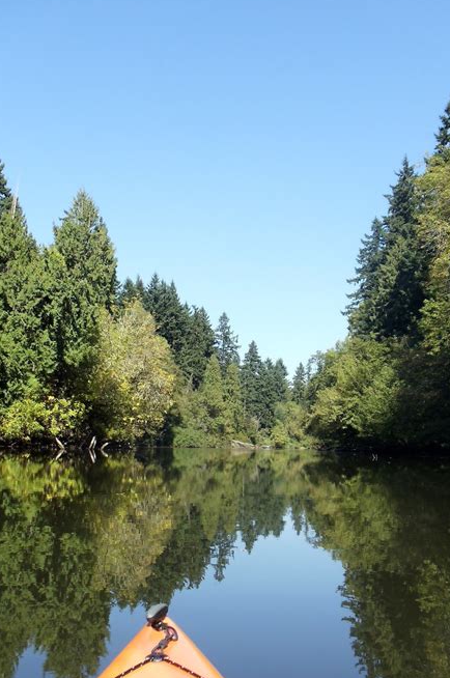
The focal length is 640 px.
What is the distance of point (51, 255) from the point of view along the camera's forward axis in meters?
31.5

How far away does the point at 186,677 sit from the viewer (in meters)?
4.80

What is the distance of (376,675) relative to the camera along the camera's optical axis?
621cm

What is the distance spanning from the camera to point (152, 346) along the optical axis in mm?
43423

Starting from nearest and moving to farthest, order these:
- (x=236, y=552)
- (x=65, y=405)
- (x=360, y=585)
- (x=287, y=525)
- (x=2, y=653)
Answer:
(x=2, y=653) < (x=360, y=585) < (x=236, y=552) < (x=287, y=525) < (x=65, y=405)

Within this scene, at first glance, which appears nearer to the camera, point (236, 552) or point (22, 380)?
point (236, 552)

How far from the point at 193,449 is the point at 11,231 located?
43970 mm

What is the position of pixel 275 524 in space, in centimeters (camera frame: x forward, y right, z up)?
(1557, 121, -447)

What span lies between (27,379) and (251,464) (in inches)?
730

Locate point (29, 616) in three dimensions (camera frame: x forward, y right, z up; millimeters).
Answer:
(7388, -2242, -3182)

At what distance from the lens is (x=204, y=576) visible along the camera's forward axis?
9.97 m

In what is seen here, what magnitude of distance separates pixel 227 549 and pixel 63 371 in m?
24.0

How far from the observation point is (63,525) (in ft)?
42.9

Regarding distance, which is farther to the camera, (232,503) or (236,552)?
(232,503)

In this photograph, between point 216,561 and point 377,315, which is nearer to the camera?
point 216,561

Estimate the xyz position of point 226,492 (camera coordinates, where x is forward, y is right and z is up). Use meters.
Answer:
(22.34, 0.05, -5.34)

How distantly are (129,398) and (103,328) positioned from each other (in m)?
4.46

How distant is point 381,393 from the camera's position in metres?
40.2

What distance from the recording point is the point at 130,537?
40.1ft

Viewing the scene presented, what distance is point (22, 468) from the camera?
2558 centimetres

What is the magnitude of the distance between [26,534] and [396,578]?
6.58 meters

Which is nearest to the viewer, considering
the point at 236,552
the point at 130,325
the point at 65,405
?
the point at 236,552

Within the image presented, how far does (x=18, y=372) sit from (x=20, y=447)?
313 inches
